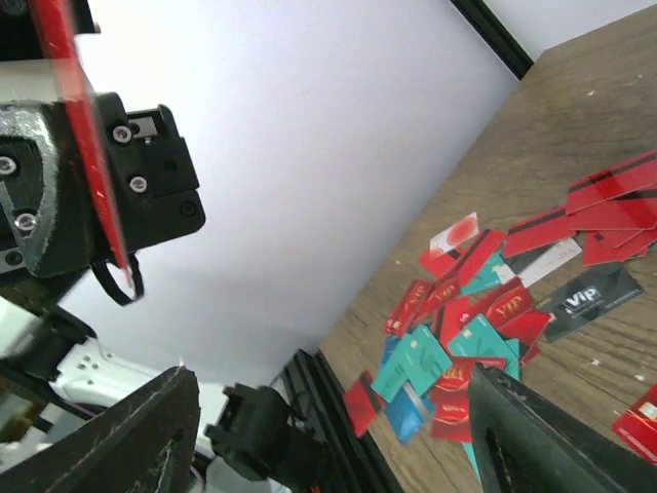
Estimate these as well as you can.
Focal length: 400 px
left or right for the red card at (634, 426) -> right
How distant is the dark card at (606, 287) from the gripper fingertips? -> roughly 35.0 cm
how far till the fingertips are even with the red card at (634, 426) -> roughly 12.2 cm
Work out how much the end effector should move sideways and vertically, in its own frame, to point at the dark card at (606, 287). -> right by 24.0 cm / down by 10.8 cm
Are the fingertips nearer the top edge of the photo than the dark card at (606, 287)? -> no
